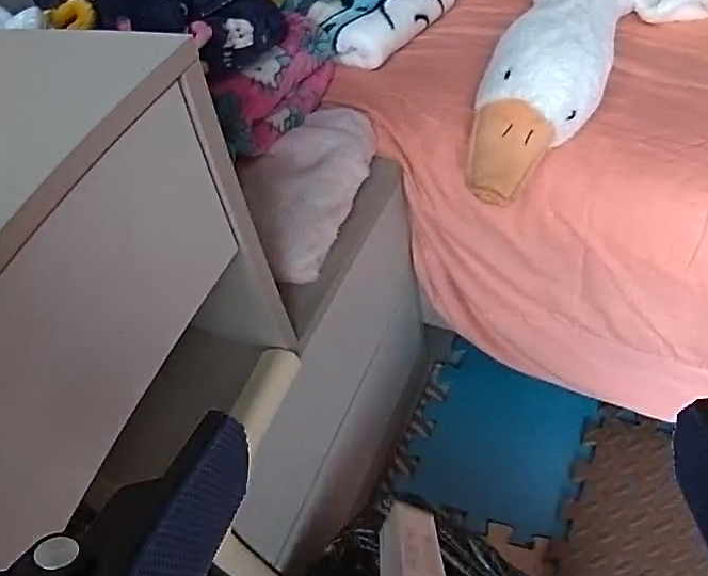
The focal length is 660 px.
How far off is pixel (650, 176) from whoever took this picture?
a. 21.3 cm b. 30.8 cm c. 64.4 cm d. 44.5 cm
c
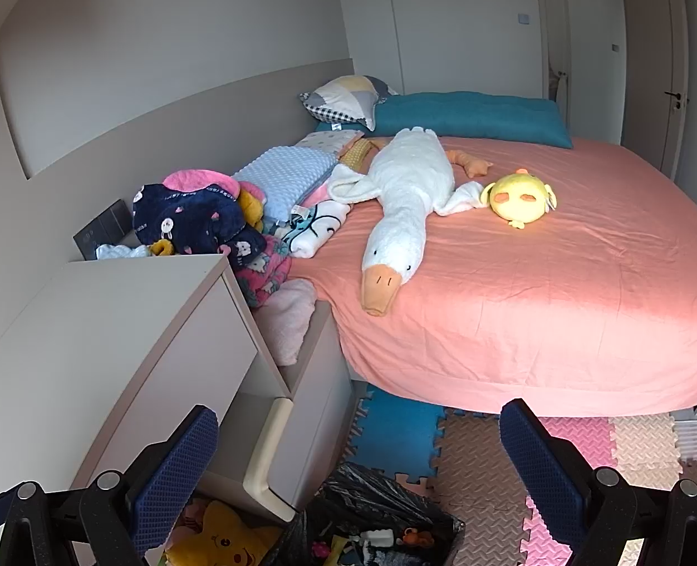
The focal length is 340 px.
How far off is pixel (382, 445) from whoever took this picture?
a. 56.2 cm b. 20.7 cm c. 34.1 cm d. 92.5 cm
d
